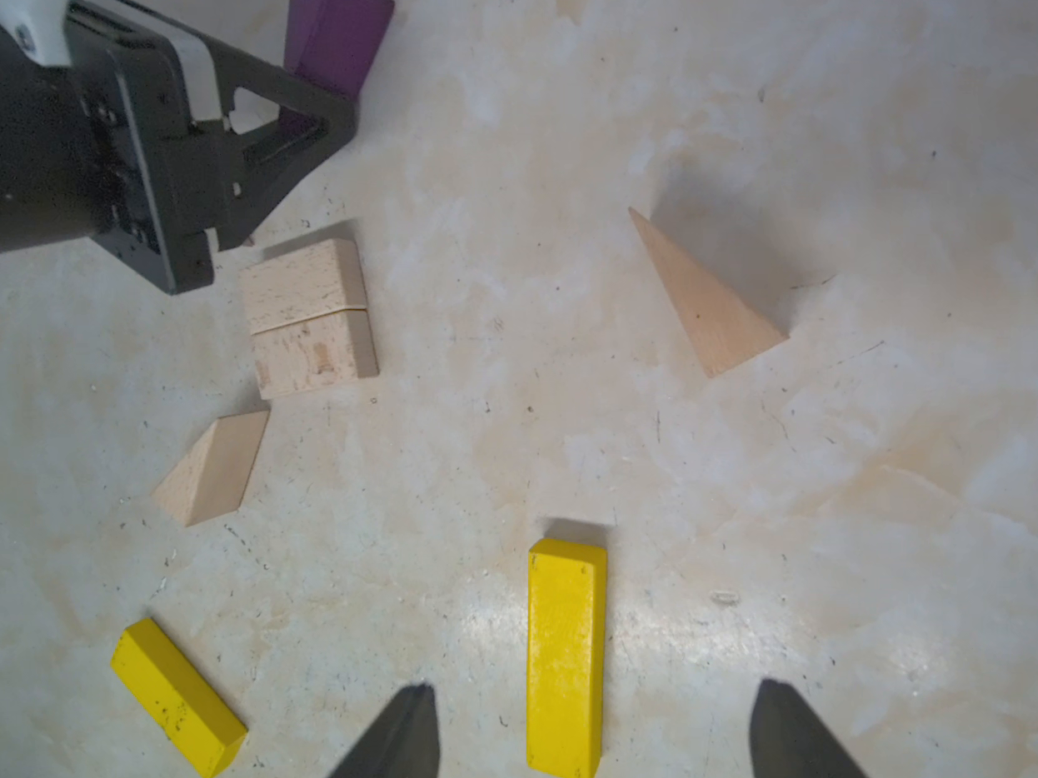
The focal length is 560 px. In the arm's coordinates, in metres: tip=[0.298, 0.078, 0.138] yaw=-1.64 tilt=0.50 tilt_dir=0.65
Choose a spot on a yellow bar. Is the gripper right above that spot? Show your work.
Yellow bar: pixel (566, 662)
Going straight down, the gripper lands at: (714, 475)
Gap right in the picture ≈ -0.055 m
Gap up in the picture ≈ -0.073 m
Picture right, in the arm's axes = (cos(yaw), sin(yaw)) = (cos(-1.64), sin(-1.64)) = (-0.069, -0.998)
Picture up, in the arm's axes = (-sin(yaw), cos(yaw)) = (0.998, -0.069)
Move = gap right × picture right + gap up × picture up = -0.055 × (-0.069, -0.998) + (-0.073) × (0.998, -0.069) = (-0.069, 0.060) m
Target = tip + move = (0.298, 0.078) + (-0.069, 0.060) = (0.229, 0.138) m
Distance to move = √((-0.069)² + 0.060²) = 0.091 m
Lined up (within 0.02 m)? 0.091 ≥ 0.02, so no
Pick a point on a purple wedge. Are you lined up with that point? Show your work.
Purple wedge: pixel (338, 34)
Going straight down, the gripper lands at: (714, 475)
Gap right in the picture ≈ -0.151 m
Gap up in the picture ≈ 0.162 m
Picture right, in the arm's axes = (cos(yaw), sin(yaw)) = (cos(-1.64), sin(-1.64)) = (-0.069, -0.998)
Picture up, in the arm's axes = (-sin(yaw), cos(yaw)) = (0.998, -0.069)
Move = gap right × picture right + gap up × picture up = -0.151 × (-0.069, -0.998) + 0.162 × (0.998, -0.069) = (0.172, 0.140) m
Target = tip + move = (0.298, 0.078) + (0.172, 0.140) = (0.470, 0.218) m
Distance to move = √(0.172² + 0.140²) = 0.222 m
Lined up (within 0.02 m)? 0.222 ≥ 0.02, so no
